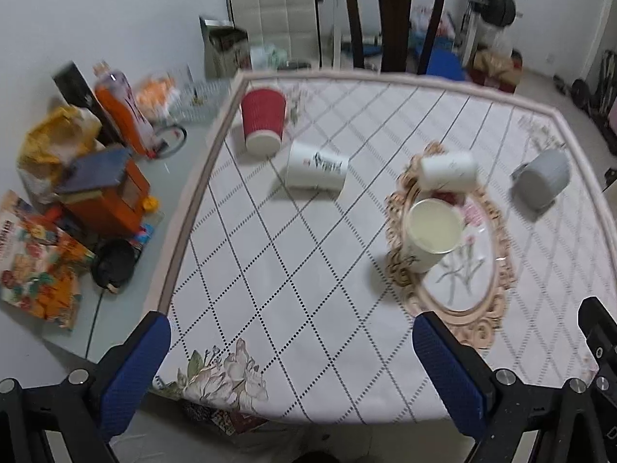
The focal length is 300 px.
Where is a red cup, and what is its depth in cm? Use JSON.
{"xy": [264, 104], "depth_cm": 50.2}
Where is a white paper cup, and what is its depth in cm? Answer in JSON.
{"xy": [431, 222], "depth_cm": 33.6}
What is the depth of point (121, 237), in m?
0.465
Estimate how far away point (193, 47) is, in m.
0.911
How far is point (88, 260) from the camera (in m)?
0.432
